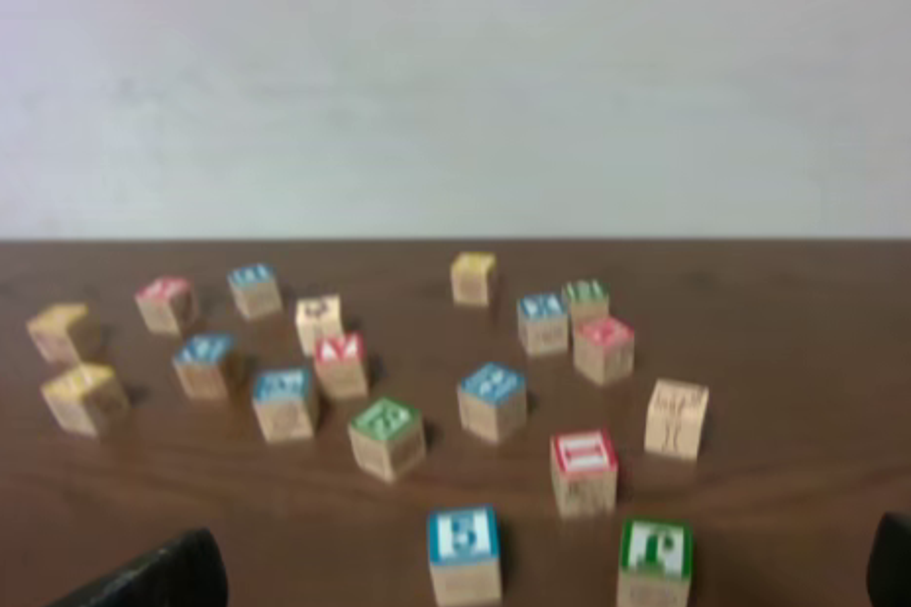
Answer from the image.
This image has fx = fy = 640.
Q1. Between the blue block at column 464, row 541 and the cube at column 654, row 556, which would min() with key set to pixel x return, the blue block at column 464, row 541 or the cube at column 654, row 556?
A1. The blue block.

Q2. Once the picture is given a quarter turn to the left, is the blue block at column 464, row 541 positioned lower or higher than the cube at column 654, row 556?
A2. Lower.

